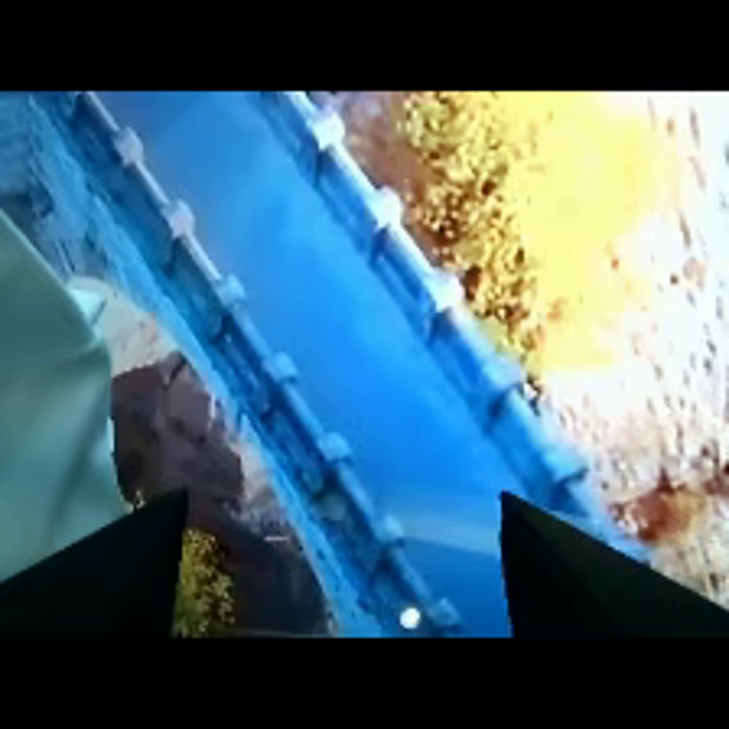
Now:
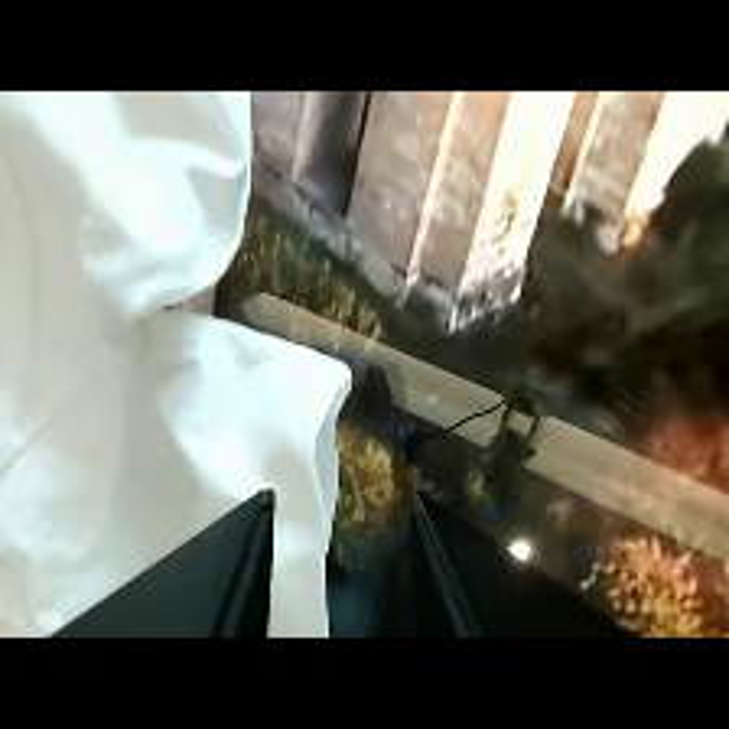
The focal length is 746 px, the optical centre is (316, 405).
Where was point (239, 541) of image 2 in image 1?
on the gripper
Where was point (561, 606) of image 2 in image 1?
on the gripper
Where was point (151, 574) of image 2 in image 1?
on the gripper
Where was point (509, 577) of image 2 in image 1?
on the gripper
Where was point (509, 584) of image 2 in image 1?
on the gripper
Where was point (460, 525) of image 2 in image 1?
on the gripper
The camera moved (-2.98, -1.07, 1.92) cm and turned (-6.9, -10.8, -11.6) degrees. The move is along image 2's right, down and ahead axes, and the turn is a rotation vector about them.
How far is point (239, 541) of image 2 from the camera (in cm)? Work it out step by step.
In image 1: it moves with the camera, so can't triangulate
Depth ≈ 17.0 cm
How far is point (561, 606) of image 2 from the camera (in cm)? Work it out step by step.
In image 1: it moves with the camera, so can't triangulate
Depth ≈ 14.0 cm
